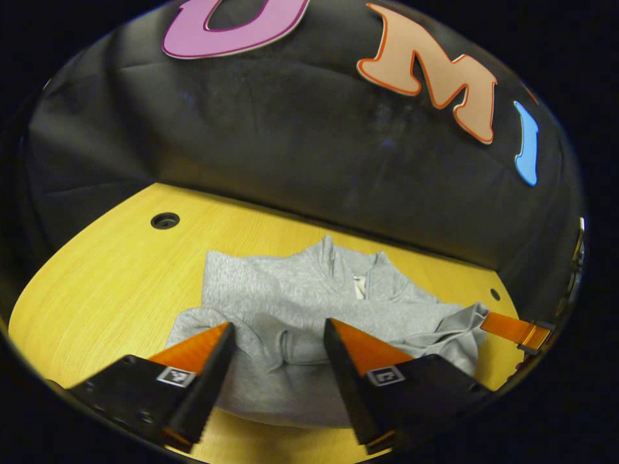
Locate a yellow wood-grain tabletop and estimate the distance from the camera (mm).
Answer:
(119, 278), 170 mm

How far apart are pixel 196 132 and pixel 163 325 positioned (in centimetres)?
34.3

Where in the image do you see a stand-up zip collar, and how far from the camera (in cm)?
(313, 303), 23.1 cm

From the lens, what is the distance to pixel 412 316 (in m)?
0.24

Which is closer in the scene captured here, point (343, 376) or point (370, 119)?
point (343, 376)

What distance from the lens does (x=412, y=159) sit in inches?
12.20

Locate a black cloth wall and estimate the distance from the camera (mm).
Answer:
(280,149), 307 mm

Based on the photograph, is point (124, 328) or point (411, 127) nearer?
point (124, 328)

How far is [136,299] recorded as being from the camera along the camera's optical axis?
0.524 feet

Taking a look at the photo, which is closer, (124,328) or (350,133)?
(124,328)

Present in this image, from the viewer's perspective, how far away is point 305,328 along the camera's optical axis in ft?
0.63

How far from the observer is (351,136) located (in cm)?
29.2

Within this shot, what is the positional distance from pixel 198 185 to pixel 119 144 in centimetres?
23.1

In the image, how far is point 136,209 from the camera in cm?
28.7

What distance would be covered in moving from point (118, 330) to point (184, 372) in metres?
0.16

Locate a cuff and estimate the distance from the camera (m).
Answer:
[293,348], 0.163 m

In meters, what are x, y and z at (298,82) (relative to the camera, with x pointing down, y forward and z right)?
(-0.256, 0.235, -0.006)

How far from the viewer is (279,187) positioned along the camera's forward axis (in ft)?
1.16

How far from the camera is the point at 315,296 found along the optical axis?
0.787 ft

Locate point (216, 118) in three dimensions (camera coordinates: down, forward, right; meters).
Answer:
(-0.217, 0.270, -0.145)

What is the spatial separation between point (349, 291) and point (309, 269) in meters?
0.06
